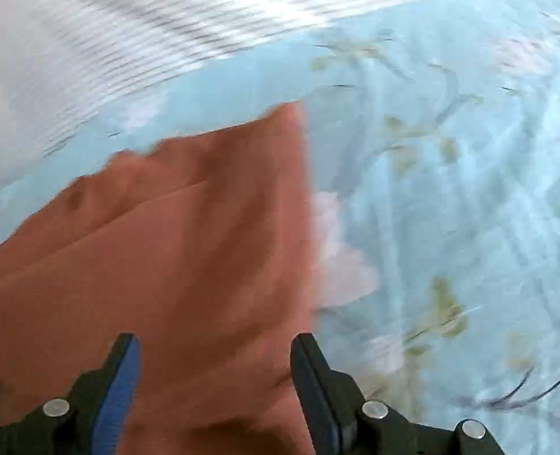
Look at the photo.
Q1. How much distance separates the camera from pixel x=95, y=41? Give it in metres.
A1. 0.344 metres

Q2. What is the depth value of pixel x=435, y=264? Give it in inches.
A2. 7.1 inches

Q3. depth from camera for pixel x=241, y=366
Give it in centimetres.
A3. 18.7 centimetres

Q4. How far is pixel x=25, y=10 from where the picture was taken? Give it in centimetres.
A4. 28.6 centimetres

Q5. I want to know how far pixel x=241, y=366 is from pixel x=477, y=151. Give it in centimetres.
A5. 19.5 centimetres

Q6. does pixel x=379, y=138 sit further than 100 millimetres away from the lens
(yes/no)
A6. Yes

